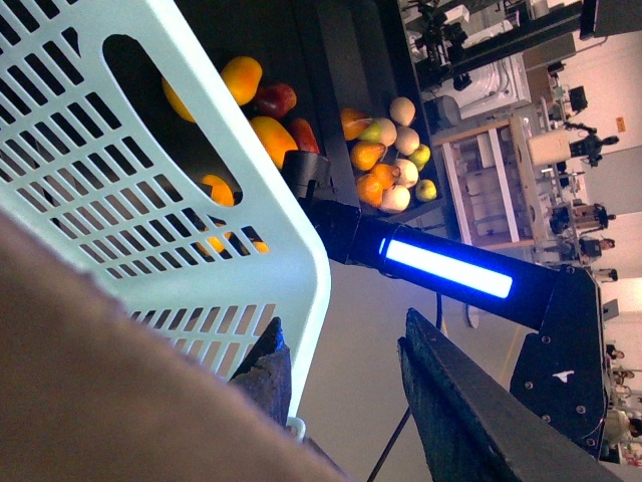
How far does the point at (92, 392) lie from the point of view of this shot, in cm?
Looks like 10.7 cm.

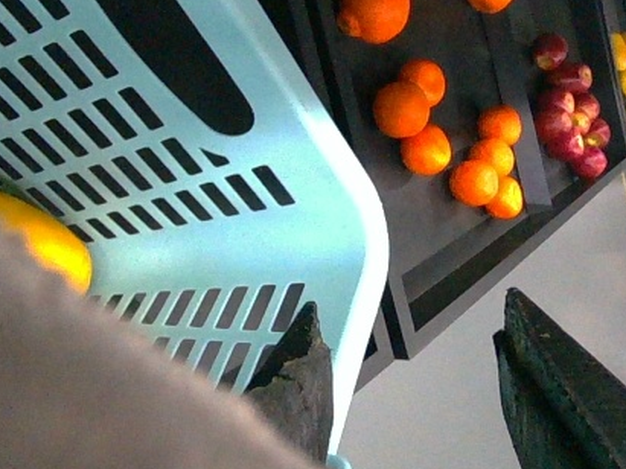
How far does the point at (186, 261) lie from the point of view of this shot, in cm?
Looks like 30.4 cm.

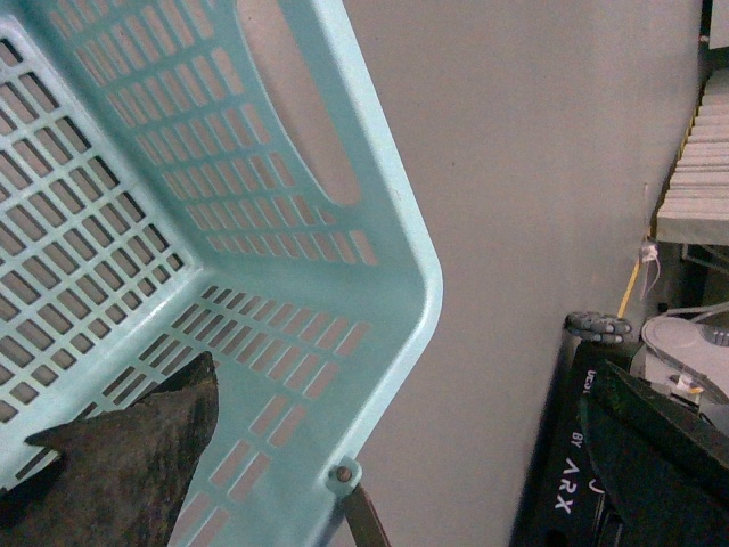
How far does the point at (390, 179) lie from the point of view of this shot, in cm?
Looks like 21.4 cm.

